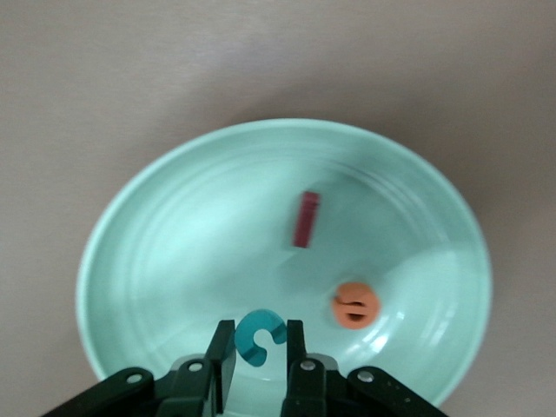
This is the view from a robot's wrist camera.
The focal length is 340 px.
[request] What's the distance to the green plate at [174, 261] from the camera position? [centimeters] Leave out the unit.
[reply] 17.2
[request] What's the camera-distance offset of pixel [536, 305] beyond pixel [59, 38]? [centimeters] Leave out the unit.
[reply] 5.5
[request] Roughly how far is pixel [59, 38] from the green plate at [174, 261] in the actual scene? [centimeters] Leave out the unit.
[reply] 11.0
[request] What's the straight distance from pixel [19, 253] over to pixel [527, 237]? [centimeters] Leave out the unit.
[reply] 26.9
